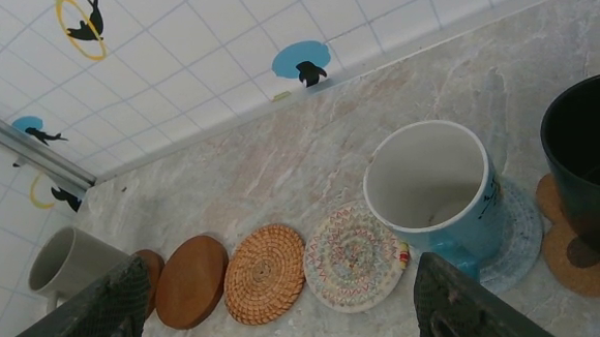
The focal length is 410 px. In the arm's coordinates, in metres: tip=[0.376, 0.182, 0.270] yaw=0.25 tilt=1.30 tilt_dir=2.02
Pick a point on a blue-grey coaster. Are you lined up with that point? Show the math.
Blue-grey coaster: pixel (519, 237)
Going straight down, the gripper lands: below the image
Error right in the image ≈ 0.041 m
Error up in the image ≈ 0.113 m
Image right, in the arm's axes = (cos(yaw), sin(yaw)) = (cos(0.25), sin(0.25)) = (0.969, 0.247)
Image up, in the arm's axes = (-sin(yaw), cos(yaw)) = (-0.247, 0.969)
Move = error right · image right + error up · image up = 0.041 · (0.969, 0.247) + 0.113 · (-0.247, 0.969) = (0.012, 0.120) m
Goal = tip + move = (0.376, 0.182) + (0.012, 0.120) = (0.388, 0.302) m
Length of the move = √(0.012² + 0.120²) = 0.121 m
Lined up (within 0.02 m)? 0.121 ≥ 0.02, so no
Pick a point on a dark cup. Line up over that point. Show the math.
Dark cup: pixel (574, 149)
Going straight down, the gripper lands: below the image
Error right in the image ≈ 0.096 m
Error up in the image ≈ 0.138 m
Image right, in the arm's axes = (cos(yaw), sin(yaw)) = (cos(0.25), sin(0.25)) = (0.969, 0.247)
Image up, in the arm's axes = (-sin(yaw), cos(yaw)) = (-0.247, 0.969)
Move = error right · image right + error up · image up = 0.096 · (0.969, 0.247) + 0.138 · (-0.247, 0.969) = (0.059, 0.157) m
Goal = tip + move = (0.376, 0.182) + (0.059, 0.157) = (0.435, 0.339) m
Length of the move = √(0.059² + 0.157²) = 0.168 m
Lined up before the move (within 0.02 m)? 0.168 ≥ 0.02, so no
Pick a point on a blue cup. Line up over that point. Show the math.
Blue cup: pixel (435, 191)
Going straight down, the gripper lands: below the image
Error right in the image ≈ -0.001 m
Error up in the image ≈ 0.153 m
Image right, in the arm's axes = (cos(yaw), sin(yaw)) = (cos(0.25), sin(0.25)) = (0.969, 0.247)
Image up, in the arm's axes = (-sin(yaw), cos(yaw)) = (-0.247, 0.969)
Move = error right · image right + error up · image up = -0.001 · (0.969, 0.247) + 0.153 · (-0.247, 0.969) = (-0.039, 0.148) m
Goal = tip + move = (0.376, 0.182) + (-0.039, 0.148) = (0.337, 0.330) m
Length of the move = √((-0.039)² + 0.148²) = 0.153 m
Lined up before the move (within 0.02 m)? 0.153 ≥ 0.02, so no
